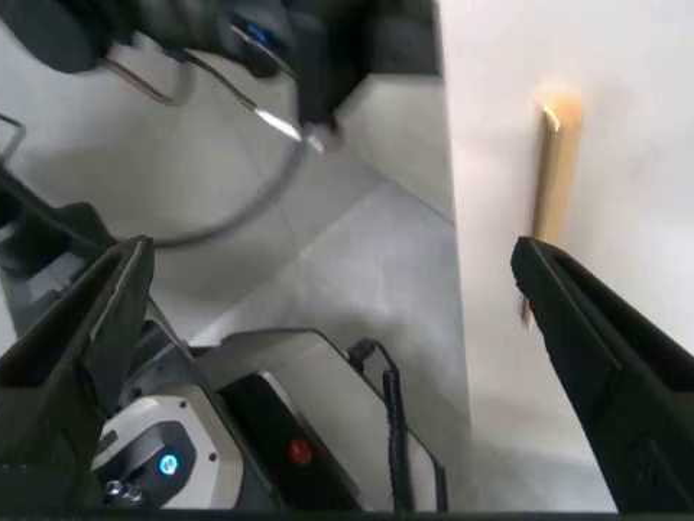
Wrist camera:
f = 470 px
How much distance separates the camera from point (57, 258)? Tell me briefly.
The camera sees point (57, 258) at a depth of 0.510 m.

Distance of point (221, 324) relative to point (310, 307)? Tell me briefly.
The distance of point (310, 307) from point (221, 324) is about 0.230 m.

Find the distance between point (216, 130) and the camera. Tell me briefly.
Along the camera's viewing axis, point (216, 130) is 0.771 m out.

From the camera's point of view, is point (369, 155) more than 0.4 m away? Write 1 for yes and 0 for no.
1

